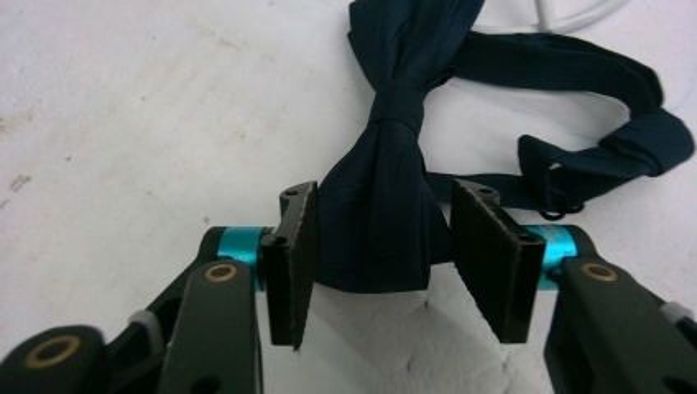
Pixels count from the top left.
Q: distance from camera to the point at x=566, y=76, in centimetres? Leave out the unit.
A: 12.7
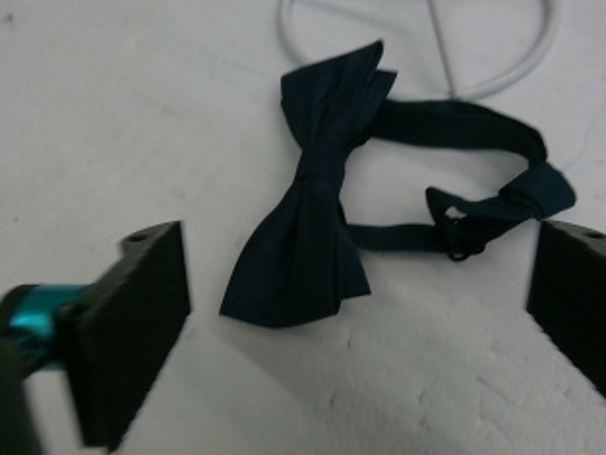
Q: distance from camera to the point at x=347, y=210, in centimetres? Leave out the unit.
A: 16.8
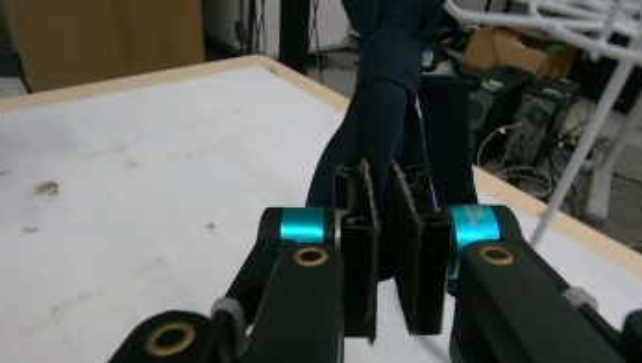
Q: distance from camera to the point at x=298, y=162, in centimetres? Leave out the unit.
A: 43.3
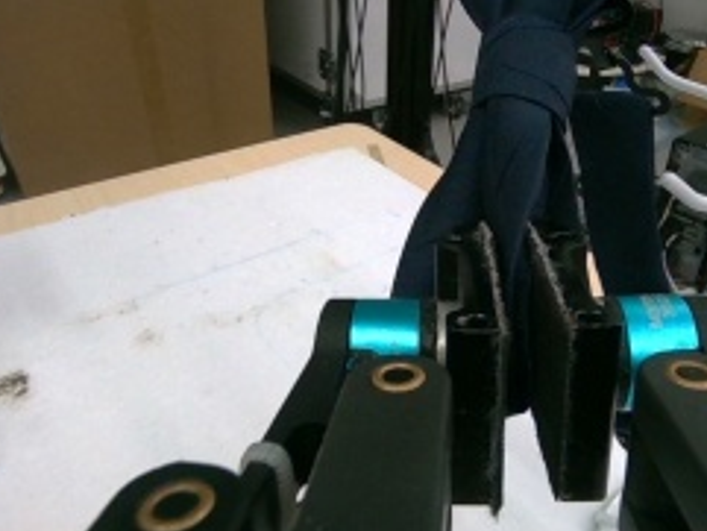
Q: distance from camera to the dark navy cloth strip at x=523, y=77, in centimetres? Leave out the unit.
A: 11.0
